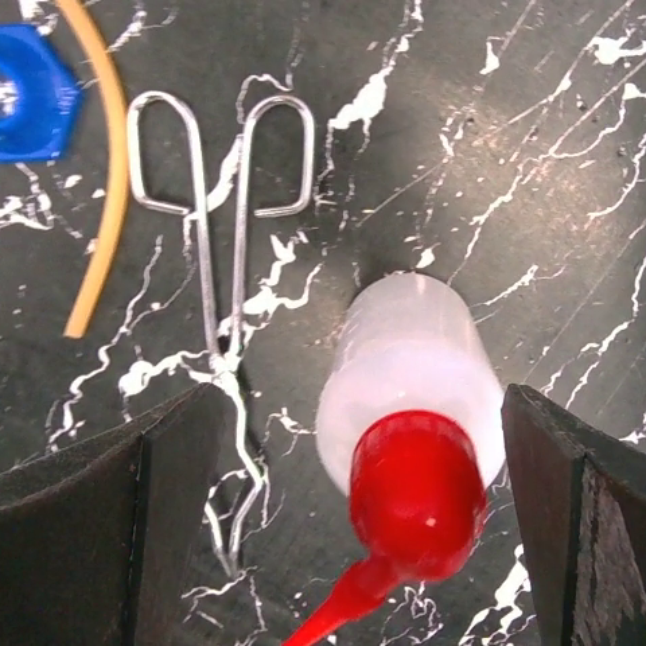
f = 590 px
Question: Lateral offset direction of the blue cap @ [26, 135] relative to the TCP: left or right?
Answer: Left.

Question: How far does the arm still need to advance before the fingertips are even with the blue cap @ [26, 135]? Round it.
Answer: 0.13 m.

